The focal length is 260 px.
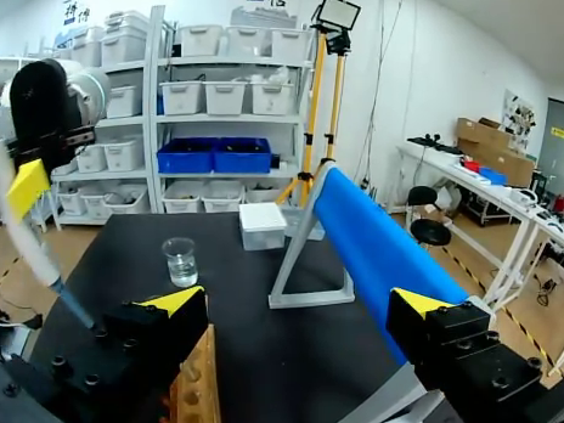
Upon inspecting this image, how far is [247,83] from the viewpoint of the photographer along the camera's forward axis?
60.46 inches

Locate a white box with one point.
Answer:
(265,224)

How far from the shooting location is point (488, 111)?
2.563 metres

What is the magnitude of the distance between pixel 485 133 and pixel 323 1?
8.429ft

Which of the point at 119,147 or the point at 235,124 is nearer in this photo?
the point at 119,147

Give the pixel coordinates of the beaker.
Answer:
(181, 261)

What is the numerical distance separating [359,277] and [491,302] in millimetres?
1919

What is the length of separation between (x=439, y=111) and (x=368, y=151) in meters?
1.125

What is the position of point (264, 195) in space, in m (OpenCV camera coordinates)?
(-0.151, -0.140, 2.185)

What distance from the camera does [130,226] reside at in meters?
0.661

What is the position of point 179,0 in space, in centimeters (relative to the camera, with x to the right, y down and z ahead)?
(-97.6, -187.3, 158.5)

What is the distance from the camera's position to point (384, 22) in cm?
194.2

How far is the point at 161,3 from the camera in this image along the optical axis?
1555 millimetres

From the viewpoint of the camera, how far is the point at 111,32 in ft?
4.026

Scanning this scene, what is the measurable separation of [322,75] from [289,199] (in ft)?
3.906

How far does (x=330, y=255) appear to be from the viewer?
1.996 feet

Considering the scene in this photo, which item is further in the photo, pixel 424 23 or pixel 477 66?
pixel 477 66

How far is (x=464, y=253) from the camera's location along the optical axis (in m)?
1.937

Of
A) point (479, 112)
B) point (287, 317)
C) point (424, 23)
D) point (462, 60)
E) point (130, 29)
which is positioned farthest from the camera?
point (479, 112)
